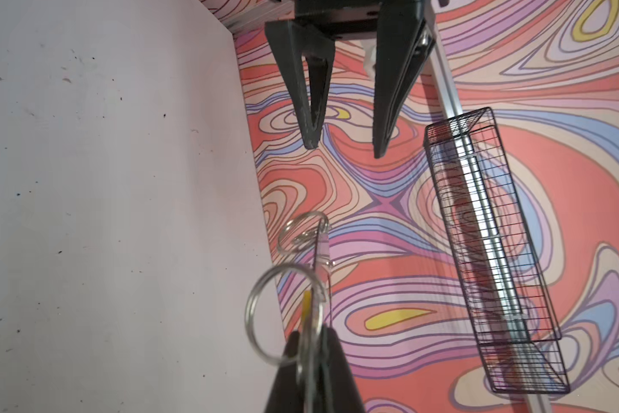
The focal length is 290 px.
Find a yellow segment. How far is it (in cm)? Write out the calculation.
Position in the image: (388, 317)
Edge pixels: (364, 325), (419, 308)
Span in pixels = sqrt((419 - 364)^2 + (325 - 308)^2) = 58 px
Actual span ≈ 12.0 cm
Depth = focal length * actual span / span in pixels = 290 * 12.0 / 58 = 60.0 cm
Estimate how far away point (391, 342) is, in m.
0.609
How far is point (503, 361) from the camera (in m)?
0.521
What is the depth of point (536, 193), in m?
0.558
